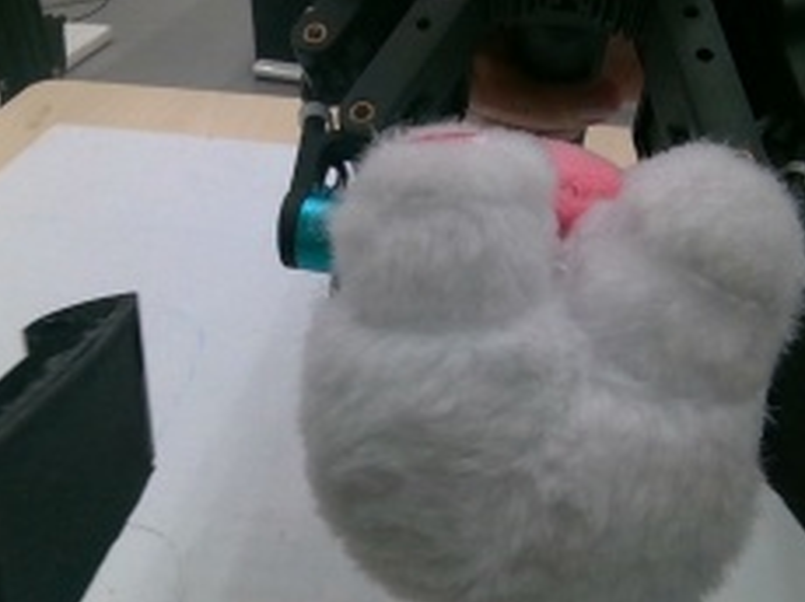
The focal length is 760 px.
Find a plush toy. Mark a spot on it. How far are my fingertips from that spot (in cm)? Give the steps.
Where the fingertips would meet: at (443, 347), depth ≈ 11.4 cm
Plush toy: at (554, 320), depth ≈ 5.7 cm
Forward = object depth − fingertip depth = 5.7 − 11.4 = -5.7 cm
Right of the fingertips ≈ 0.4 cm
Down from the fingertips ≈ -0.6 cm
Total distance = √(forward² + right² + down²) = √((-5.7)² + 0.4² + (-0.6)²) = 5.7 cm
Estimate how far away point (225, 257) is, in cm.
45.0
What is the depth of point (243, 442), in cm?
34.3
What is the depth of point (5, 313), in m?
0.408
